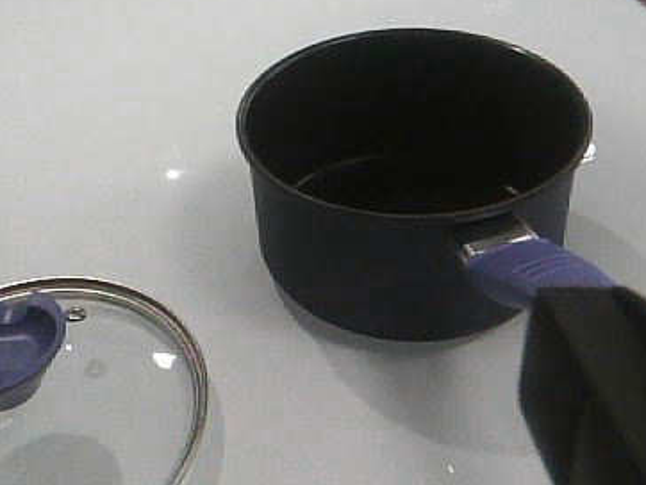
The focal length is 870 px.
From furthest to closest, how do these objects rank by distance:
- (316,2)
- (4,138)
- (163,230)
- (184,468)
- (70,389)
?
(316,2)
(4,138)
(163,230)
(70,389)
(184,468)

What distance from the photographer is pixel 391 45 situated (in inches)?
19.27

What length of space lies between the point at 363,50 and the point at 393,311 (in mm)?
161

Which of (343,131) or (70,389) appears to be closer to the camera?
(70,389)

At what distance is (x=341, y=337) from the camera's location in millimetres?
439

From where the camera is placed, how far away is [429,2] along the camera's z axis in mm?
712

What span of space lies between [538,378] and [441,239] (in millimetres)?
271

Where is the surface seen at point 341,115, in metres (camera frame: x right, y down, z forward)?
(0.011, -0.075, 0.513)

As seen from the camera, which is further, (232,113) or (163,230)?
(232,113)

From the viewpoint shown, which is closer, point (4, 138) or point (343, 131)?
point (343, 131)

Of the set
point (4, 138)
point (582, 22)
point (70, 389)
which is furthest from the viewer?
point (582, 22)

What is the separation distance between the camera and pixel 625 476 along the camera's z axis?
3.29 inches

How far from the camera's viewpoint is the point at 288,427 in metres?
0.404

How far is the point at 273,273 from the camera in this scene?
0.453 metres

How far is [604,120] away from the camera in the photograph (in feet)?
1.867

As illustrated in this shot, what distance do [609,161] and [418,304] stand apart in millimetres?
197

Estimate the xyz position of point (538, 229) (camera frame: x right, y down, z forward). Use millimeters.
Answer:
(94, -7, 397)

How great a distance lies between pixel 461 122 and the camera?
1.658 ft

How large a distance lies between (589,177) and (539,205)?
0.155 m

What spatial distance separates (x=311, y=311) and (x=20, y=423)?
0.478 feet

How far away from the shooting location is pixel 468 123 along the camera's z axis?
50.3 cm

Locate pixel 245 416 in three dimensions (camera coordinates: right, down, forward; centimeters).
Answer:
(-3.6, 7.8, 40.8)

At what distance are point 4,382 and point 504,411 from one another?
0.700 ft
